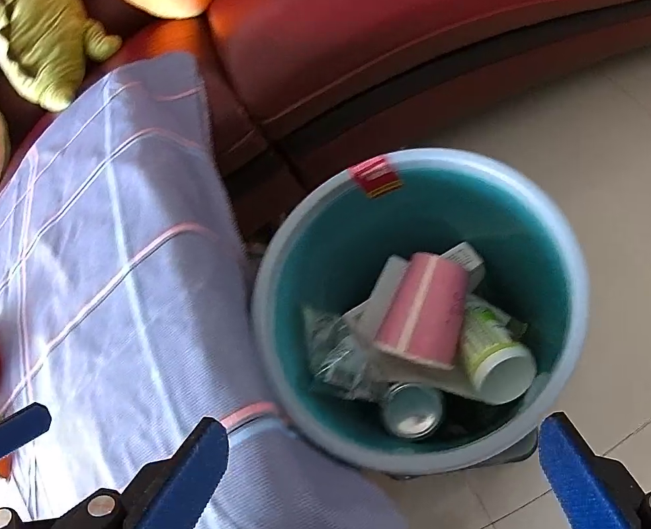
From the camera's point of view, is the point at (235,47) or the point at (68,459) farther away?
the point at (235,47)
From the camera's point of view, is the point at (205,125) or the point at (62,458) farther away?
the point at (205,125)
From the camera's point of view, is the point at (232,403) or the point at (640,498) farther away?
the point at (232,403)
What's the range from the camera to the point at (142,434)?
21.9 centimetres
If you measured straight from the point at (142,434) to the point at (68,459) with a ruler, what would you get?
9.3 centimetres
